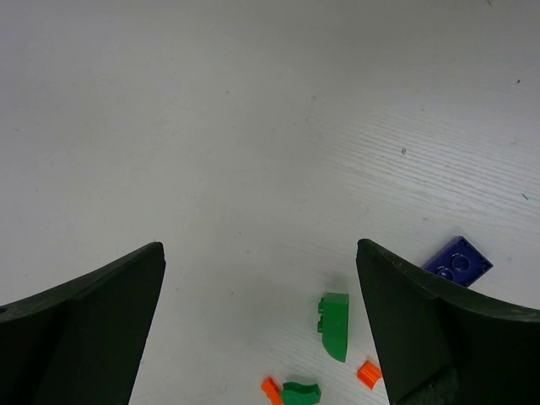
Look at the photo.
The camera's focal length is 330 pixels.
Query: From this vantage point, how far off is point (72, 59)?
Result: 15.0 in
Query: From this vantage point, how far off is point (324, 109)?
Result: 11.9 in
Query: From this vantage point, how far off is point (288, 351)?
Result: 12.1 in
